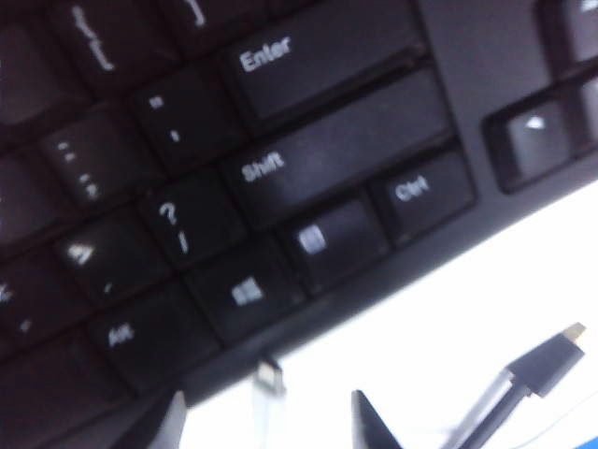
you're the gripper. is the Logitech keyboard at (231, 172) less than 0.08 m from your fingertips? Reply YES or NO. YES
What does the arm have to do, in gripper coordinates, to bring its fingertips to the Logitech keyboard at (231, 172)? left 0.007 m, up 0.046 m and forward 0.018 m
